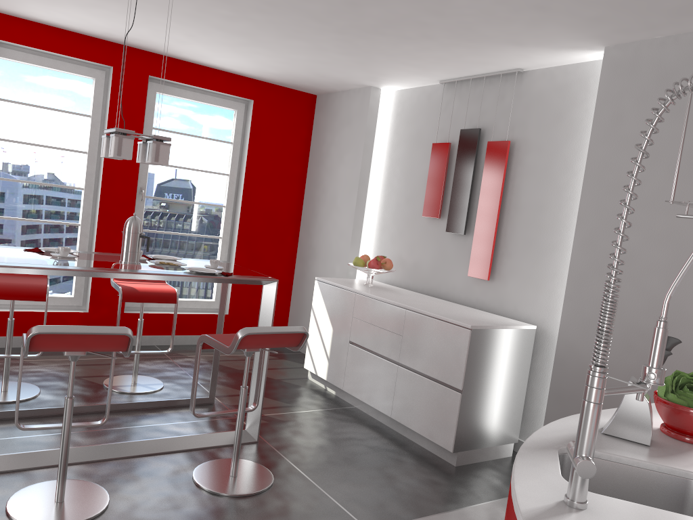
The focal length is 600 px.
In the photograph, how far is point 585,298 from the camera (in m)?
3.49

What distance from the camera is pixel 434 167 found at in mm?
4844

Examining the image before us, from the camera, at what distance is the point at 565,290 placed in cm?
360

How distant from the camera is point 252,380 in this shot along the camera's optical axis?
3.65 m

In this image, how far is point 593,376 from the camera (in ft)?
4.19

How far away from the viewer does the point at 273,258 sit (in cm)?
614

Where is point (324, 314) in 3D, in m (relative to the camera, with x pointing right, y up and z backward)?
(-0.18, -0.45, -4.90)

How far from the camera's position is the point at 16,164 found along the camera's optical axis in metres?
4.86

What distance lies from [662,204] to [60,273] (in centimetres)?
309

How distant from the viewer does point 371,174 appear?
5.64 meters

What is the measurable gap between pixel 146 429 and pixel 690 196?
3287mm

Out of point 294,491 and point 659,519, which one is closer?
point 659,519

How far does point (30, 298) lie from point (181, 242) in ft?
6.75

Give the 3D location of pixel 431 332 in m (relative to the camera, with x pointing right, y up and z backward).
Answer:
(0.55, -0.47, -3.85)

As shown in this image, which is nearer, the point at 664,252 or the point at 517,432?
the point at 664,252

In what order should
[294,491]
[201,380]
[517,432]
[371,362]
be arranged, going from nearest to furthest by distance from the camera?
[294,491]
[517,432]
[371,362]
[201,380]

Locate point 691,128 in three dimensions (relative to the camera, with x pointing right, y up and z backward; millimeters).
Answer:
(1760, 670, -3057)

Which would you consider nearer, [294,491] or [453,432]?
[294,491]

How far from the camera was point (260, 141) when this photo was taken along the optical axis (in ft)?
19.3

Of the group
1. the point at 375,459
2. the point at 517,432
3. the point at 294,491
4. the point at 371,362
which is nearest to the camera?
the point at 294,491

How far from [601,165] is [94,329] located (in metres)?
2.82

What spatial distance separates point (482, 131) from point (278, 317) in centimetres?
292

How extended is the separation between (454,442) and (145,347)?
3.07 meters
